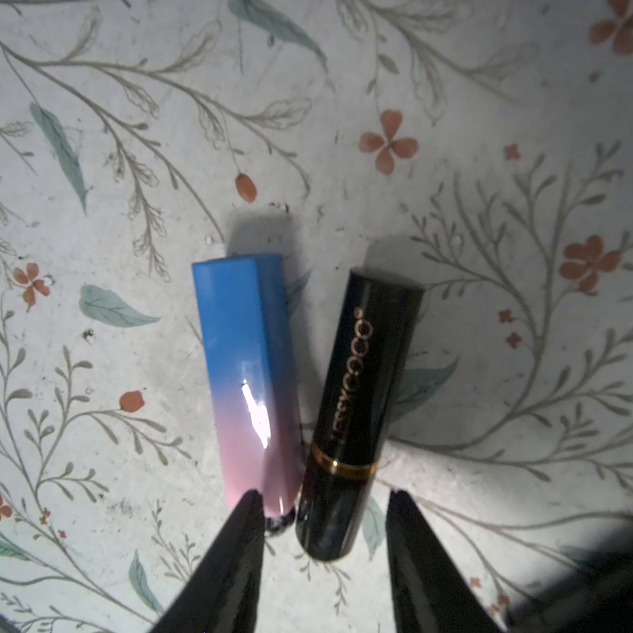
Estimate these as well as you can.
Q1. What's the left/right, up/down, in/out move that gets the jaws onto the blue-to-pink lipstick at pixel (x=247, y=373)?
A1. left 22 mm, then up 33 mm, then forward 13 mm

Q2. What's the left/right, up/down, in/out move that gets the jaws onto the black lipstick at pixel (x=359, y=394)?
A2. right 7 mm, then up 31 mm, then forward 7 mm

